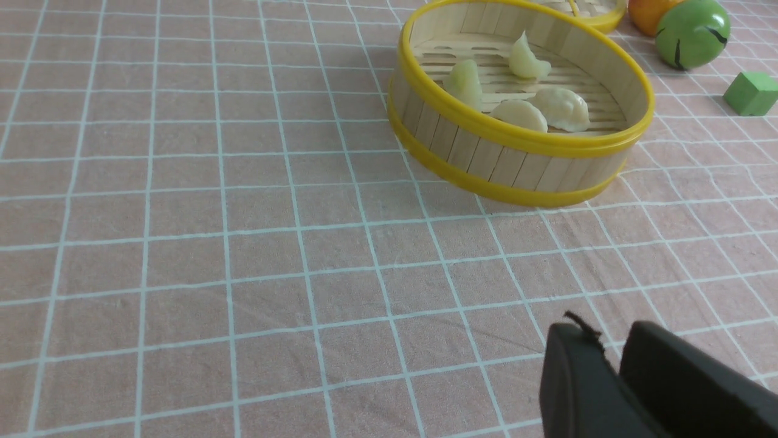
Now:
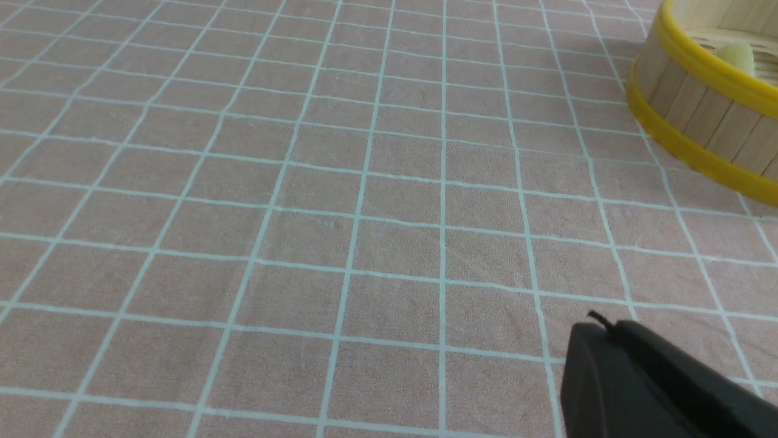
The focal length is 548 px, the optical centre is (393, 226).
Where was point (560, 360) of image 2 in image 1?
[335, 385]
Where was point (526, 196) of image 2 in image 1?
[304, 233]
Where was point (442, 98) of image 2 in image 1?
[218, 138]
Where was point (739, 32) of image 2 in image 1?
[474, 39]
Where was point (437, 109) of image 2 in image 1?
[214, 153]
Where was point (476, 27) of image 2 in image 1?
[247, 50]
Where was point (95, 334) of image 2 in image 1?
out of view
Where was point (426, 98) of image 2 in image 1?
[202, 141]
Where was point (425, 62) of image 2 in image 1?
[197, 99]
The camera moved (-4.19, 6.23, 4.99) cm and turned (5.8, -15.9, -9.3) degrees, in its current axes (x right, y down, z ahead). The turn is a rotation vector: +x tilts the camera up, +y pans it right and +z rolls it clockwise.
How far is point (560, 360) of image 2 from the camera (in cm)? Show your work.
In image 1: (335, 385)
Lens distortion: small
Corrected for the turn = (335, 385) rotated by (-5.8, 15.9, 9.3) degrees = (458, 448)
Parallax in x = 458 - 560 = -102 px
Pixels from centre = 458 - 393 = 65 px
Depth = (focal length * move right - pixels from centre * move ahead) / parallax = (548 * (-4.19) - 65 * 4.99) / (-102) = (-2296.12 - 324.35) / (-102) = -2620.47 / (-102) = 25.7 cm
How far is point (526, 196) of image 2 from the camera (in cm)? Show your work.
In image 1: (304, 233)
Lens distortion: small
Corrected for the turn = (304, 233) rotated by (-5.8, 15.9, 9.3) degrees = (452, 287)
Parallax in y = 287 - 196 = 91 px
Pixels from centre = 287 - 226 = 61 px
Depth = (focal length * move down - pixels from centre * move ahead) / parallax = (548 * 6.23 - 61 * 4.99) / 91 = (3414.04 - 304.39) / 91 = 3109.65 / 91 = 34.2 cm
